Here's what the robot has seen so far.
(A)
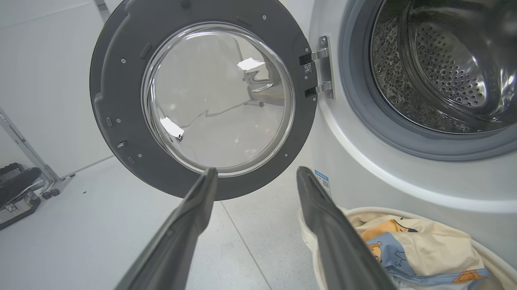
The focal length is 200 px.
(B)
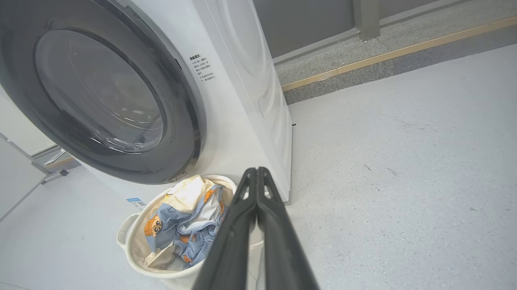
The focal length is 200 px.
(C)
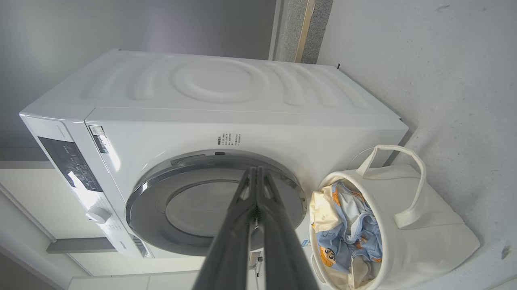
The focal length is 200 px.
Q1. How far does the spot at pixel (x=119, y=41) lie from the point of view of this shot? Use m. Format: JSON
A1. {"result_m": 1.036}

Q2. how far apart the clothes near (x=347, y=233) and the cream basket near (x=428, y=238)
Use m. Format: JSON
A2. {"result_m": 0.175}

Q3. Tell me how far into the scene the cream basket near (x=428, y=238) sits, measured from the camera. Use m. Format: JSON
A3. {"result_m": 0.326}

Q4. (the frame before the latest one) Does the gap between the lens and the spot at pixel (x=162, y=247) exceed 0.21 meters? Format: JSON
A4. {"result": true}

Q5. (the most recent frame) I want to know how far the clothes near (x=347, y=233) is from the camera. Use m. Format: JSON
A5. {"result_m": 0.475}

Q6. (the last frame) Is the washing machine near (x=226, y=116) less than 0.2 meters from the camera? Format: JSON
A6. {"result": false}

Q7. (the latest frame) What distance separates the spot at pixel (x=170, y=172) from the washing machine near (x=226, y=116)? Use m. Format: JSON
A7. {"result_m": 0.160}

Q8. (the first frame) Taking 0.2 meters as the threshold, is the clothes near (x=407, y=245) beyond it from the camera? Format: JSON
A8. {"result": true}

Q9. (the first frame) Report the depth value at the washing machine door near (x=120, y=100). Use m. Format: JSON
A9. {"result_m": 0.346}

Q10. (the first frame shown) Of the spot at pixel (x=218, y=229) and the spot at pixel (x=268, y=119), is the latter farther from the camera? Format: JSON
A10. {"result": false}

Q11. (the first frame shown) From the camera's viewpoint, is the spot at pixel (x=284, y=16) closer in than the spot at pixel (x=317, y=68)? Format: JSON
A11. {"result": true}

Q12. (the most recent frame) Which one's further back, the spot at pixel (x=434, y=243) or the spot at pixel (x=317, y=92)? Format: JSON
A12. {"result": "spot at pixel (x=317, y=92)"}

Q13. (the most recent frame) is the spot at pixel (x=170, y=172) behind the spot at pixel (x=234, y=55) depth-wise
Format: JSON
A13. {"result": false}

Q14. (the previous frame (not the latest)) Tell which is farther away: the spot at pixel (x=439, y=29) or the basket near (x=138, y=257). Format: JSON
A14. {"result": "spot at pixel (x=439, y=29)"}

